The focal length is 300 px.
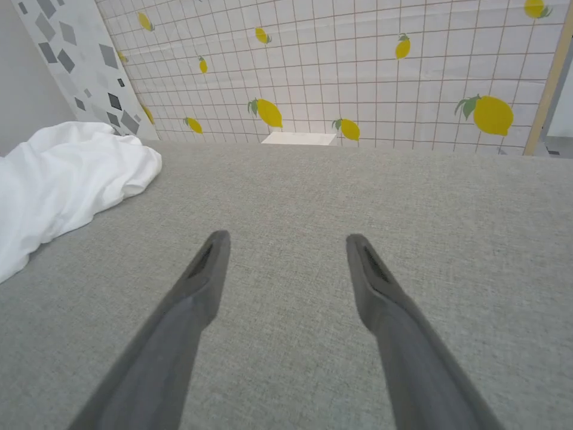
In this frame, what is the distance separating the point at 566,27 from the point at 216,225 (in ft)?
2.385

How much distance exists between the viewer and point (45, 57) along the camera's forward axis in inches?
47.84

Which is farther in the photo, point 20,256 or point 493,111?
point 493,111

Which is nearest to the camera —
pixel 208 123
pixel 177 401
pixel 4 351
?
pixel 177 401

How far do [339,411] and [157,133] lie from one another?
51.72 inches

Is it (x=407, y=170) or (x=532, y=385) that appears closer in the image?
(x=532, y=385)

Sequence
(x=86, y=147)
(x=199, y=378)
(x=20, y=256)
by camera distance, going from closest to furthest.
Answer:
(x=199, y=378) < (x=20, y=256) < (x=86, y=147)

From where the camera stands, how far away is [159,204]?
10.97 inches

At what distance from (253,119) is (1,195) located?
0.795 m

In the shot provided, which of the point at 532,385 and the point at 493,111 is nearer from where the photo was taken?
the point at 532,385

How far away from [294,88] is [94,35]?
2.633 feet

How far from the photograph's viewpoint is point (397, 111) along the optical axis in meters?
0.756

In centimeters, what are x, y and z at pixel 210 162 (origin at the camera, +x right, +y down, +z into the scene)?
(-8.9, -6.2, 34.7)

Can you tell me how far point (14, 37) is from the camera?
133.1cm

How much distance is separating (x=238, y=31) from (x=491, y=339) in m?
0.902

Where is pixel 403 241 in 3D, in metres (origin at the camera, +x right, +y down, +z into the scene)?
(0.075, 0.017, 0.191)

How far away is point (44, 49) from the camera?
46.64 inches

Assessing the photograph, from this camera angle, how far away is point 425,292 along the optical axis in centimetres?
16.1

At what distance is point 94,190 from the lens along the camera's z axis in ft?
0.902

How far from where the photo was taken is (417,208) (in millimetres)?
216

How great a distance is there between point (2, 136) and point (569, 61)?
2.255 meters

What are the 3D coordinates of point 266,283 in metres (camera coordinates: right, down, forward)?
(-0.012, 0.042, 0.182)

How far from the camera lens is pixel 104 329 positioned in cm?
17.7
